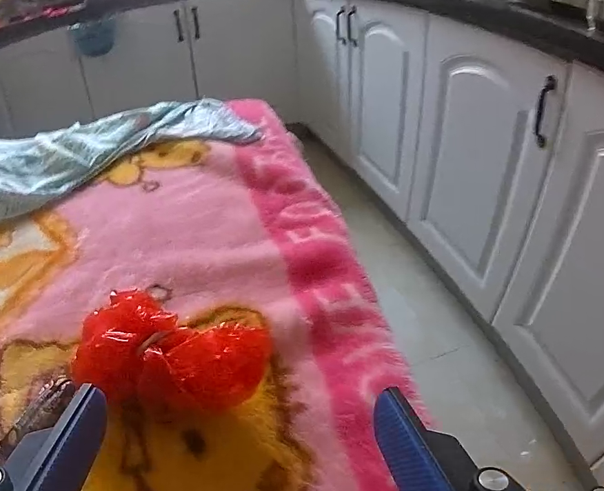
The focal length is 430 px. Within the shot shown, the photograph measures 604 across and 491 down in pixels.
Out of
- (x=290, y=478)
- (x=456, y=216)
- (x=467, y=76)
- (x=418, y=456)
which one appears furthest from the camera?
(x=456, y=216)

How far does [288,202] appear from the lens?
400mm

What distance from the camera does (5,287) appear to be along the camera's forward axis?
0.998ft

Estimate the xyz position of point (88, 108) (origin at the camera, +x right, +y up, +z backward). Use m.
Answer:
(-0.783, 0.538, -1.395)

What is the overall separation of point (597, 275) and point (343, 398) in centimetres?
58.0

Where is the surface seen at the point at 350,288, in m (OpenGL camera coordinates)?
(0.035, -0.031, -0.305)

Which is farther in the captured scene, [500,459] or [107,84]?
[107,84]

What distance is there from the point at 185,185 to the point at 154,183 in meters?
0.041

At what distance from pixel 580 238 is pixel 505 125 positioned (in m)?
0.252

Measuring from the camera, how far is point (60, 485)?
7.3 centimetres

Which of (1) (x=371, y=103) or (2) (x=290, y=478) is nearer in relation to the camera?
(2) (x=290, y=478)

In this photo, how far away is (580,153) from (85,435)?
2.370 ft

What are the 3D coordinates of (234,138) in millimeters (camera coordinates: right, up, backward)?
(-80, 132, -508)

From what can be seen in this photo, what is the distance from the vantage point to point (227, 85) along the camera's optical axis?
1.573 meters

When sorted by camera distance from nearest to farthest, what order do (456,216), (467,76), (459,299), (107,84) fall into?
(467,76)
(456,216)
(459,299)
(107,84)

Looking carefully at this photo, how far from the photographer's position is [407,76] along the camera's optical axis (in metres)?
0.986

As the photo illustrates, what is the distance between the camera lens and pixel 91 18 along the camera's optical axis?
4.021ft

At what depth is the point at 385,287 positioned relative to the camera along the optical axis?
1.128 m

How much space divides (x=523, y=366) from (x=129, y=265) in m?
0.829

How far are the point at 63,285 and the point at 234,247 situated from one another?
14.8 cm

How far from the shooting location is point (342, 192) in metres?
1.501

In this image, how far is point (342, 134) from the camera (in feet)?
4.754

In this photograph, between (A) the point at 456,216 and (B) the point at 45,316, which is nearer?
(B) the point at 45,316
